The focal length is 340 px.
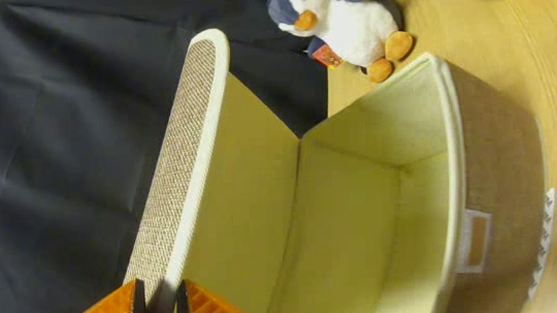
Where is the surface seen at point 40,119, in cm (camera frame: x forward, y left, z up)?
(81.4, 69.1, 12.6)

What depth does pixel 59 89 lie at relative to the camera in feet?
2.783

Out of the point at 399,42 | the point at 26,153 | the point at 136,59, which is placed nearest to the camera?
the point at 399,42

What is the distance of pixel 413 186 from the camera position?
0.381 metres

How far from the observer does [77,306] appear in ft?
2.306

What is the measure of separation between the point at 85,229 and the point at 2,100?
1.831 ft

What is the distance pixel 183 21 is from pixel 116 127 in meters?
0.420

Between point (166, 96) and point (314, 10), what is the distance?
0.620m

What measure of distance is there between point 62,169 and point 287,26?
0.742 metres

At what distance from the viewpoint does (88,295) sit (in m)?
0.723

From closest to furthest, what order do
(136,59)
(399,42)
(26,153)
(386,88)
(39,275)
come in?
(386,88) < (399,42) < (39,275) < (26,153) < (136,59)

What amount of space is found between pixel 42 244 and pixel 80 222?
135 millimetres

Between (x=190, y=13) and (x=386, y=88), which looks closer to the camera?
(x=386, y=88)

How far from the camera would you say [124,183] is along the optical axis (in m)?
0.840

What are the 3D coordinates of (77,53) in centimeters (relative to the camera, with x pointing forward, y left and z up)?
(88.3, 61.1, 38.2)

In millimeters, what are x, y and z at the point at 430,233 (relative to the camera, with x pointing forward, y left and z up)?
(337, -173, -93)

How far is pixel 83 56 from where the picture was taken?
0.885 metres

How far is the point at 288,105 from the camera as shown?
1006 millimetres

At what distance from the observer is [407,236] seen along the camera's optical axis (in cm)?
36.7

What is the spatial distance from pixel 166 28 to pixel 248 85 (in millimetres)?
320

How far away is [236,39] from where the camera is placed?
0.957 meters

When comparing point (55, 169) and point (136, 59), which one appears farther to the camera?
point (136, 59)

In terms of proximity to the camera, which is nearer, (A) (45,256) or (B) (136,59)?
(A) (45,256)
